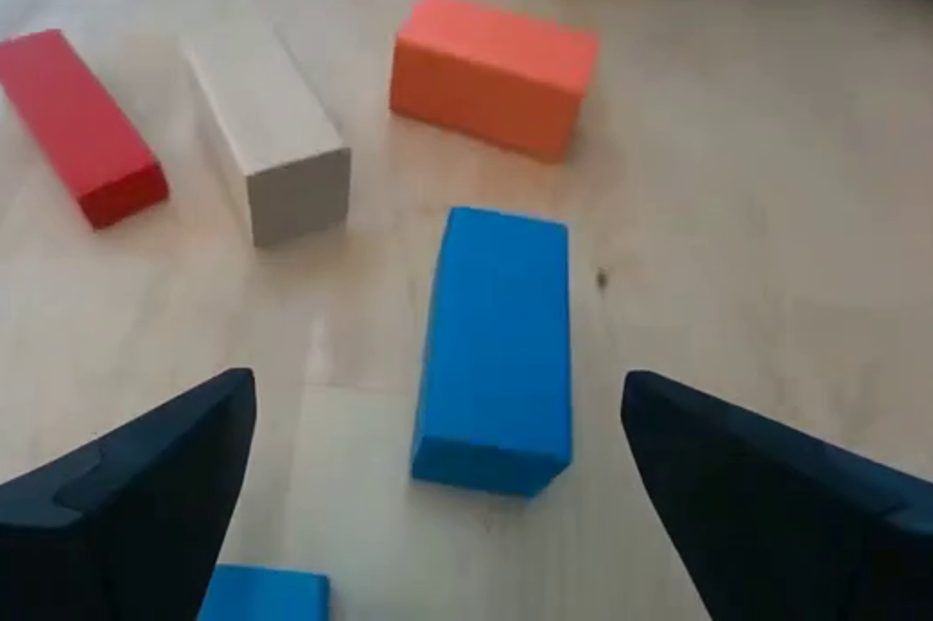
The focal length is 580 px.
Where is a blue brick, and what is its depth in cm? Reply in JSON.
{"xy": [494, 415], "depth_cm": 10.9}
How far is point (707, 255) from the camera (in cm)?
17.2
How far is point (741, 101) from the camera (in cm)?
21.3
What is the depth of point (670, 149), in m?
0.196
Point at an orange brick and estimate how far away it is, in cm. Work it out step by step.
Pixel: (494, 65)
Edges: (397, 42), (580, 100)
Size in pixels = √((580 − 397)² + (100 − 42)²) = 192 px
Physical size ≈ 5.7 cm
Depth = focal length × physical size / size in pixels = 580 × 5.7 / 192 = 17.2 cm
